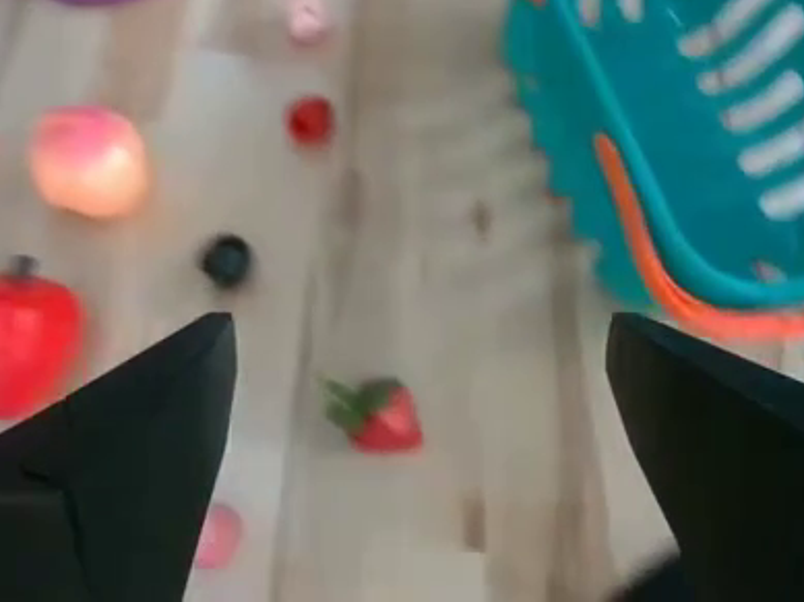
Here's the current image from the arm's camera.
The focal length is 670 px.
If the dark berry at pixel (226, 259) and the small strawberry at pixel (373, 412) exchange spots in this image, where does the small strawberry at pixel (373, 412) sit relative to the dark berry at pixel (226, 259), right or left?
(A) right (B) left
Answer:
B
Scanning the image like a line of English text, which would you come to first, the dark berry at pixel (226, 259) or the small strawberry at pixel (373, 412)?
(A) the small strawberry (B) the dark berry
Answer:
B
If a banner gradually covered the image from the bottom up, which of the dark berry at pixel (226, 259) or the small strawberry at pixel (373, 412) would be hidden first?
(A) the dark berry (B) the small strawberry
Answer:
B
